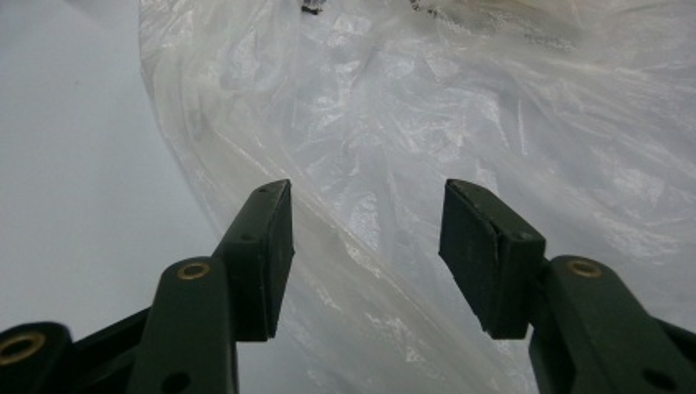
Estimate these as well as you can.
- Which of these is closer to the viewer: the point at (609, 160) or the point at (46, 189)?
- That would be the point at (609, 160).
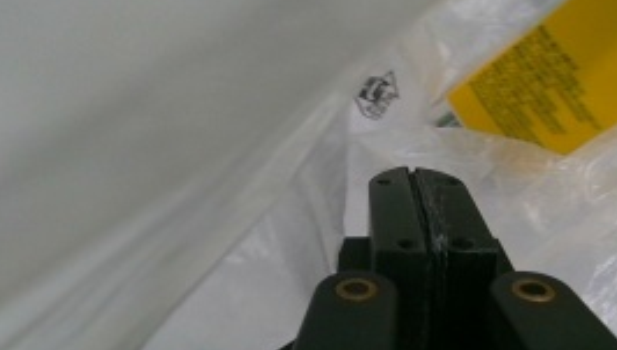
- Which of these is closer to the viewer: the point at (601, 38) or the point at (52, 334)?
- That would be the point at (601, 38).
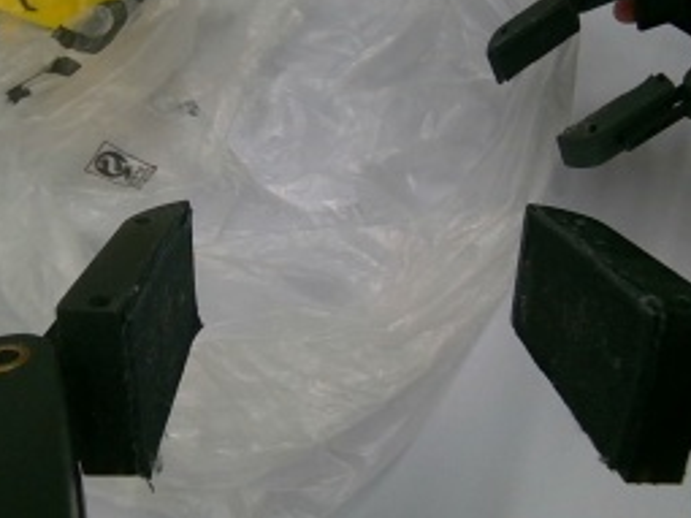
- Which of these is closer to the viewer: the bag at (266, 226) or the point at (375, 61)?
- That would be the bag at (266, 226).
